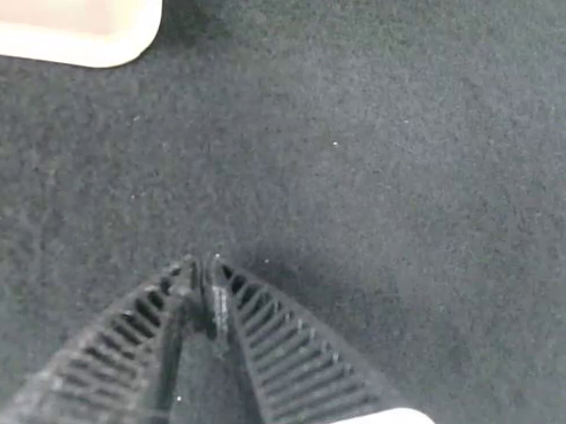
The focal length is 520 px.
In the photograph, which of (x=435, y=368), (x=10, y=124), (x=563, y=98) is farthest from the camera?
(x=563, y=98)

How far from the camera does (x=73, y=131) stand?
13.6cm

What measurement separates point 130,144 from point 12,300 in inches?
1.97

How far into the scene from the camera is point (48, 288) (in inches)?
5.11

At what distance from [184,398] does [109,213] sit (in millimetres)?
52

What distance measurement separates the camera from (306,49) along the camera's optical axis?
0.156 meters

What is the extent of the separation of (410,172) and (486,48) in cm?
5.0

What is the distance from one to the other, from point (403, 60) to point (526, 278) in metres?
0.076

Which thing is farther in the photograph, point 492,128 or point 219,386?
point 492,128

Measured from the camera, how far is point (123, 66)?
141 mm

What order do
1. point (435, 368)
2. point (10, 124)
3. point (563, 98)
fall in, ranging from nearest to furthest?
point (10, 124) → point (435, 368) → point (563, 98)

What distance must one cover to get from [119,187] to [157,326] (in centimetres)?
4.8

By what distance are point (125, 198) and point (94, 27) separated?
0.044m

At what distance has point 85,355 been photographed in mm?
91

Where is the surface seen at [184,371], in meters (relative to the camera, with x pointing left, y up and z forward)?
(0.026, -0.042, 0.135)

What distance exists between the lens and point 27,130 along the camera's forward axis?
133 millimetres

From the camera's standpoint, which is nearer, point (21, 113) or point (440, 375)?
point (21, 113)

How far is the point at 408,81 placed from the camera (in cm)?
16.3

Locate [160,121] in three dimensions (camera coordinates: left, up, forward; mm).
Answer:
(34, 25, 142)

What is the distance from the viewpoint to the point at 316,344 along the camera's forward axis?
0.099 m

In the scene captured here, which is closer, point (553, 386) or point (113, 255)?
point (113, 255)

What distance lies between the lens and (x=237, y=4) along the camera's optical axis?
6.00 inches

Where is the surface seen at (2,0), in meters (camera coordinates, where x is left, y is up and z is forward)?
(0.063, 0.048, 0.114)
